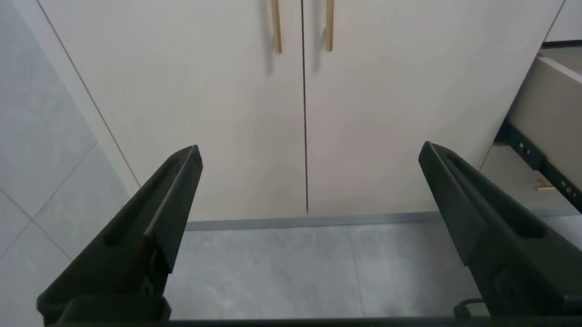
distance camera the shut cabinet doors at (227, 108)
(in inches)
21.0 inches
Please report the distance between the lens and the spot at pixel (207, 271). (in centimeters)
80.0 centimeters
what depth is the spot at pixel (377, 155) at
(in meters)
0.612 meters
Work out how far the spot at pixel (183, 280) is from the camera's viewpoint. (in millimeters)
785 millimeters
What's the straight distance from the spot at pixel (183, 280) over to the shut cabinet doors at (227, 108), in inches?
19.9 inches
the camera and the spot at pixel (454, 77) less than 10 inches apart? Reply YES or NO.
NO
